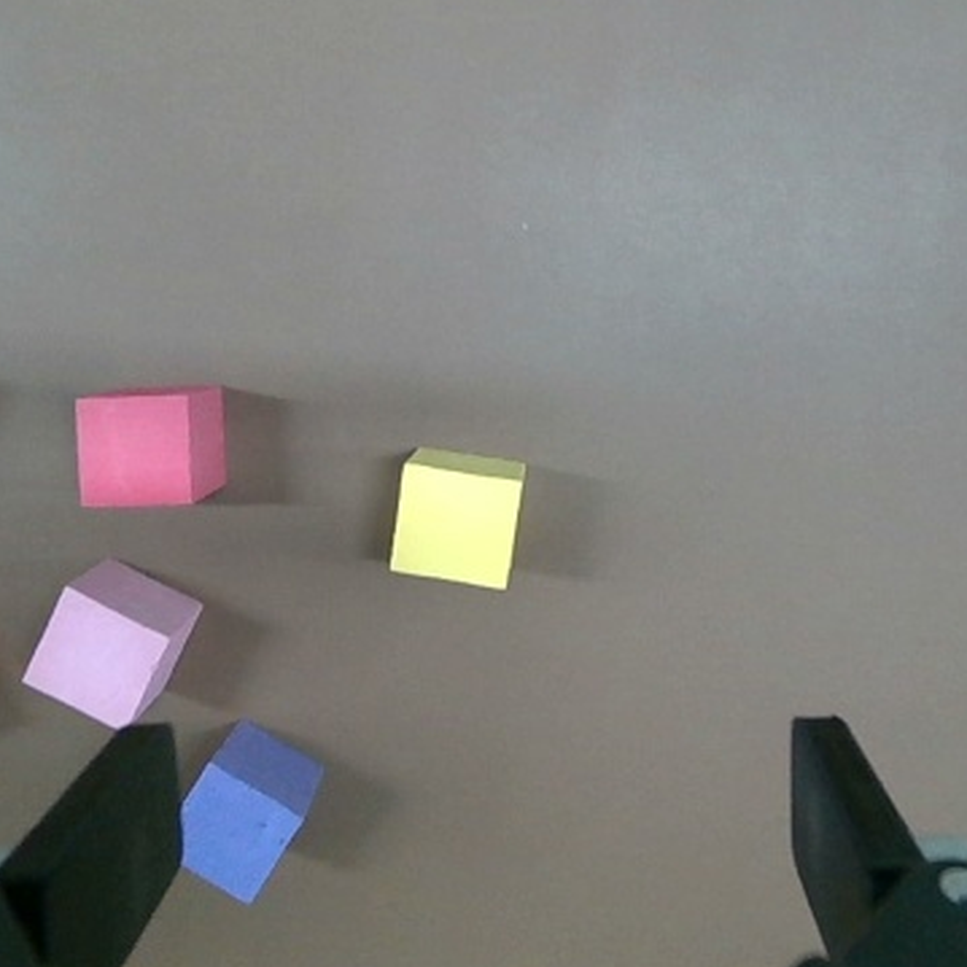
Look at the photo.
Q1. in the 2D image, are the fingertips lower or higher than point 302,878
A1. higher

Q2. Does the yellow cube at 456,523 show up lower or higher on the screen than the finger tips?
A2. higher

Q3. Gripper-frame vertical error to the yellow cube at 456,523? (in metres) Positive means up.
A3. -0.075

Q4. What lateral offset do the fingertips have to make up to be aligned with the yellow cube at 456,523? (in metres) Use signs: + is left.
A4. 0.038

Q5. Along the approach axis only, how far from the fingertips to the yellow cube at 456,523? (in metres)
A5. 0.384

